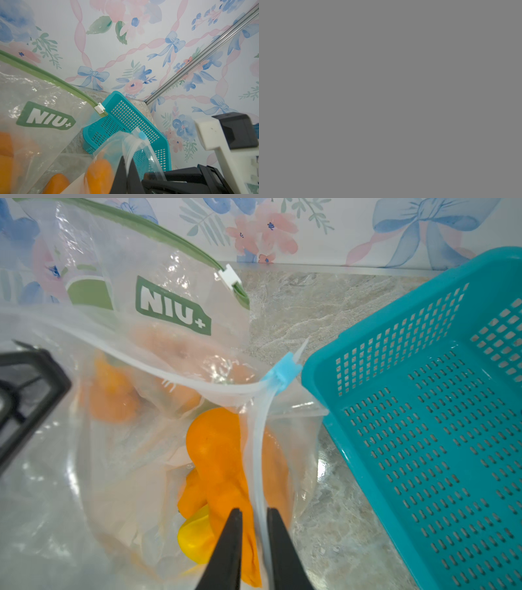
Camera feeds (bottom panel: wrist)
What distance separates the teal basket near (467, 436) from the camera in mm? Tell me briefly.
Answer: 281 millimetres.
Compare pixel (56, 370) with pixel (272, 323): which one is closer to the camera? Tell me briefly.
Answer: Should be pixel (56, 370).
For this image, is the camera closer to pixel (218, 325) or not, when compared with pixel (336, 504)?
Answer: yes
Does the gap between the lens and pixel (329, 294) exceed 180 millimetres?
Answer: yes
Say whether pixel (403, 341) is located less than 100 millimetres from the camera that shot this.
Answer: no
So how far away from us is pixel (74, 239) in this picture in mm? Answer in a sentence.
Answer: It's 194 millimetres away.
